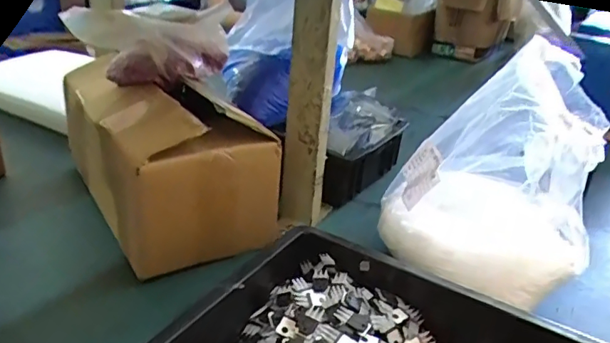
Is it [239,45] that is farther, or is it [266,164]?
[239,45]

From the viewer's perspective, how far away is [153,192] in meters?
0.53

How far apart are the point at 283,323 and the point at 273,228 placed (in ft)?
0.61

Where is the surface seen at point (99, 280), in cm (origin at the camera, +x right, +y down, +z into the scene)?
(-23.4, 12.4, 59.3)

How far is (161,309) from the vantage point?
53.1 centimetres

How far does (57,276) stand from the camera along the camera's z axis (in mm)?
600

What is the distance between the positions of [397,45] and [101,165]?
49.00 inches

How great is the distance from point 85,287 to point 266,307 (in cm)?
21.6

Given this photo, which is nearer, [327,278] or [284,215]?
[327,278]

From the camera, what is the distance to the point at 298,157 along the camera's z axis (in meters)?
0.66

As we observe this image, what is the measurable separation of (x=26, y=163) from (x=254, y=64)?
0.39 m

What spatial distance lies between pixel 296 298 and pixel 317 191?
0.681ft

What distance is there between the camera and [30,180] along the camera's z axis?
77.1 centimetres

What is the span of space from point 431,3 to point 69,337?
160.7cm

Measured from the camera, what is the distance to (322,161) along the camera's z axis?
667 millimetres

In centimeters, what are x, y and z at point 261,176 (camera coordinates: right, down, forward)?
(-5.1, 0.5, 60.9)

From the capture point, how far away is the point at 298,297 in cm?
51.1

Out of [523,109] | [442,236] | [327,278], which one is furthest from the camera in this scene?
[442,236]

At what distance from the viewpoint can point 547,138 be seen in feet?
1.40

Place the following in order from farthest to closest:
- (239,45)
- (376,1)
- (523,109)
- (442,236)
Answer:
(376,1) > (239,45) > (442,236) > (523,109)

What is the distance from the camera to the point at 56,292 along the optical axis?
22.63 inches

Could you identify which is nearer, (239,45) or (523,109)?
(523,109)

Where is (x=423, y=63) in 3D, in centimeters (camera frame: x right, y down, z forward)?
(38.8, -35.3, 170.0)
